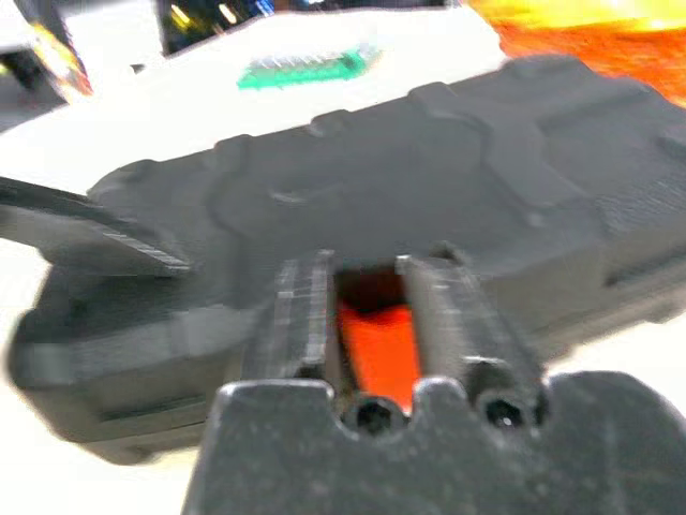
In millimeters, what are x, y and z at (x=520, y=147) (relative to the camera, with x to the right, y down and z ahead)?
(64, -38, 147)

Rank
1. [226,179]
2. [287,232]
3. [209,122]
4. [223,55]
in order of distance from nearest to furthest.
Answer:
[287,232]
[226,179]
[209,122]
[223,55]

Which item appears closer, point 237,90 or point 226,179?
point 226,179

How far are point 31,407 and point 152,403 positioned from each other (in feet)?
0.117

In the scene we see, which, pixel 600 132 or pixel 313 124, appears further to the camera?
pixel 313 124

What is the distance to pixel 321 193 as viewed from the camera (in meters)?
0.155

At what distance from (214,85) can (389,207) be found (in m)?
0.440

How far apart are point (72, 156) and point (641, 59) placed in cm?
48.3

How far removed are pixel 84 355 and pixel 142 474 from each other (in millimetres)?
64

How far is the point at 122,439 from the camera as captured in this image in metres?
0.134

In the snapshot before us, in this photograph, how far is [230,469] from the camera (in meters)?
0.049

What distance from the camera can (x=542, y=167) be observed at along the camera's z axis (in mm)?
134

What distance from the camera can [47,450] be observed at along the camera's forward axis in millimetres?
173

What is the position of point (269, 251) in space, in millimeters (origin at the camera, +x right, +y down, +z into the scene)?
(-21, -2, 134)

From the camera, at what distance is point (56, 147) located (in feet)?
1.506

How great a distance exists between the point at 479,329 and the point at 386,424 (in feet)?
0.081

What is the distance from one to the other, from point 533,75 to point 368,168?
100mm

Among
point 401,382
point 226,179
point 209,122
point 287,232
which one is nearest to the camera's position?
point 401,382

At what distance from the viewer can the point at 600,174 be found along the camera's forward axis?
12.8 cm

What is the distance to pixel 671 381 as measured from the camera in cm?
14.0

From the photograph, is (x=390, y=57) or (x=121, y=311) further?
(x=390, y=57)

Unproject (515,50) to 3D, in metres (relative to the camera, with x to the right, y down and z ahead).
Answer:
(0.125, -0.144, 0.293)

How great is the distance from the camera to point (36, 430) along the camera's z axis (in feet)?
0.597
